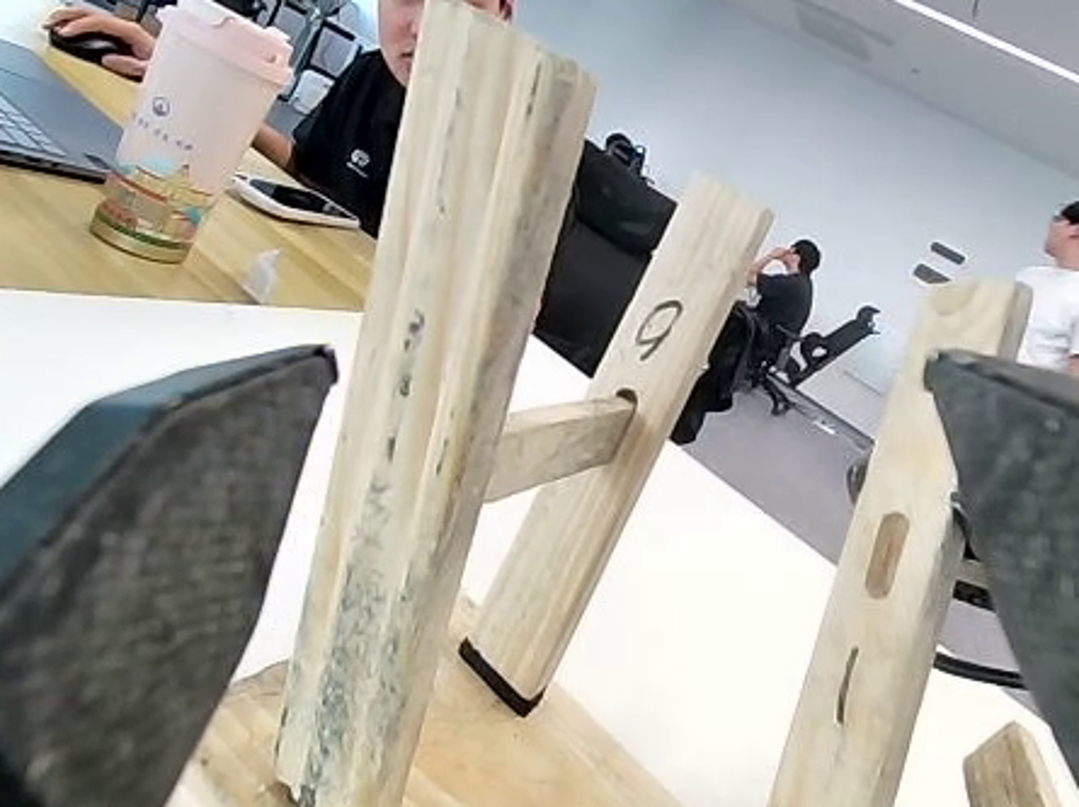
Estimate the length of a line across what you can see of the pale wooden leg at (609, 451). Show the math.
True span ≈ 21.8 cm
Edges: (495, 687), (734, 194)
Span in pixels = sqrt((734 - 495)^2 + (687 - 194)^2) = 548 px
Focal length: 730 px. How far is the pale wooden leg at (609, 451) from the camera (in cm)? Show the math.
Distance from the camera = focal length * true span / span in pixels = 730 * 21.8 / 548 = 29.0 cm
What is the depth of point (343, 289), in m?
0.680
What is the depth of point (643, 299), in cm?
28.3
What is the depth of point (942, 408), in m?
0.091
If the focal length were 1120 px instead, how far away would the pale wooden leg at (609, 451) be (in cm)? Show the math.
Distance from the camera = focal length * true span / span in pixels = 1120 * 21.8 / 548 = 44.6 cm
